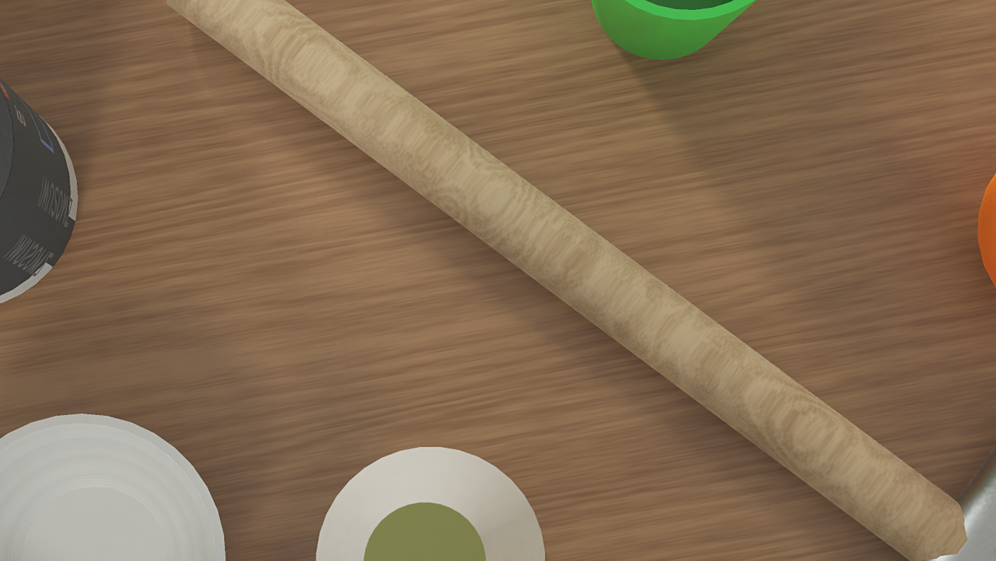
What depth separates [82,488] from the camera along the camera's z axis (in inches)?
28.51

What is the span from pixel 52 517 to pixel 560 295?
0.184 meters

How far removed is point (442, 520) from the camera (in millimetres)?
534

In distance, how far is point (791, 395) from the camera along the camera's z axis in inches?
27.94

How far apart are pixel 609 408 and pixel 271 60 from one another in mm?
162

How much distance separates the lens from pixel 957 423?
733 mm

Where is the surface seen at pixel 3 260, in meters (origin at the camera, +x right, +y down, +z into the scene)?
(-0.154, -0.006, 0.677)

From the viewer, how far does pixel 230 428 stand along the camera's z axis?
731 millimetres

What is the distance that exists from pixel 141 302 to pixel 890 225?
25.5 cm

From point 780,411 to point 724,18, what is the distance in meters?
0.132

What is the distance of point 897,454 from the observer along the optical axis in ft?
2.400

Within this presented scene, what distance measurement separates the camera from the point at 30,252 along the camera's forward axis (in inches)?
27.37

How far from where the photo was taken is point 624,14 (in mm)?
674

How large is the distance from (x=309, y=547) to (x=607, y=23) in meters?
0.200

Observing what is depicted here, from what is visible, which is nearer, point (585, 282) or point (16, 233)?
point (16, 233)

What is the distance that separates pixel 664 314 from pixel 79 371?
19.7 cm

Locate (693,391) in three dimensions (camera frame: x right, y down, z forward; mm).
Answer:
(64, 36, 715)

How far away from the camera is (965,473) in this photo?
0.731 metres

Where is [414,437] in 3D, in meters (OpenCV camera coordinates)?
(-0.028, 0.053, 0.731)
